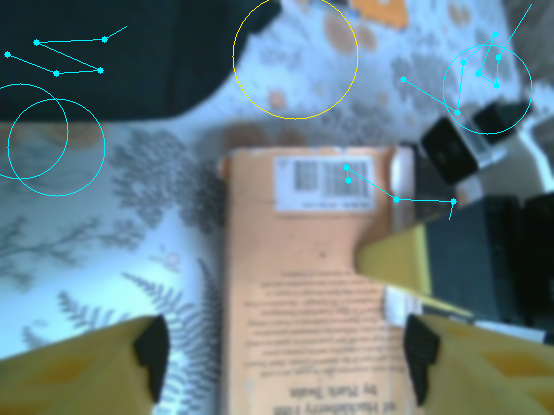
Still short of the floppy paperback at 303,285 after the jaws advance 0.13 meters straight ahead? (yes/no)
No
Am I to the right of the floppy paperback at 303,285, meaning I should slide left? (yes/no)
No
